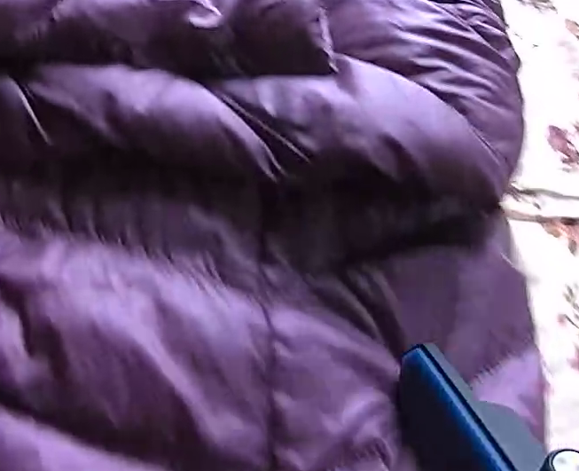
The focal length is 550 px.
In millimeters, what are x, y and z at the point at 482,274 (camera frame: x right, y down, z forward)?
(49, 10, 132)

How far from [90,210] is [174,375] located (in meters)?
0.045

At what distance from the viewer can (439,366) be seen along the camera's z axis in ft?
0.341

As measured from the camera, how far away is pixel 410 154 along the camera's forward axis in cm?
13.1

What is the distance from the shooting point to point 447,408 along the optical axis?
3.76 inches

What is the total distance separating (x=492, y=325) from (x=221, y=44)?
98 millimetres

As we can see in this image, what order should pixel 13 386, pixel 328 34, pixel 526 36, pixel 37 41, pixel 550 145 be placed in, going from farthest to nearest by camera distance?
pixel 526 36
pixel 550 145
pixel 328 34
pixel 37 41
pixel 13 386

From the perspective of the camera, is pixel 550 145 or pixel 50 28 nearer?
pixel 50 28

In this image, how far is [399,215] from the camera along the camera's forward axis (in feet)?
0.452

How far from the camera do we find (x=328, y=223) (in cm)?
13.6

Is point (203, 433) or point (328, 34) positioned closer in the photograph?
point (203, 433)

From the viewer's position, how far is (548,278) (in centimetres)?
16.1

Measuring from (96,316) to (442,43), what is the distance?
12.3 cm

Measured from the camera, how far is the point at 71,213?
0.122 m

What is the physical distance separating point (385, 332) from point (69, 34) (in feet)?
0.354

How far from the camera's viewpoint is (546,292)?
15.8 centimetres

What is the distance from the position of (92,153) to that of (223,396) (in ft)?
0.221

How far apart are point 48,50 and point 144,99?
0.031m

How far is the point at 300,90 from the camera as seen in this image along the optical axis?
0.134 m

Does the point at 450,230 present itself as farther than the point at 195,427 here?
Yes

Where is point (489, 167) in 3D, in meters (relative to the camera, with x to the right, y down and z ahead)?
(0.054, -0.017, 0.140)

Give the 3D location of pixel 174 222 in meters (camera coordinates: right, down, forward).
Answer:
(-0.027, -0.003, 0.128)

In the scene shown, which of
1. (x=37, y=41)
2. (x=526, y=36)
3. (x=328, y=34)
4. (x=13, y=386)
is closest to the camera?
(x=13, y=386)
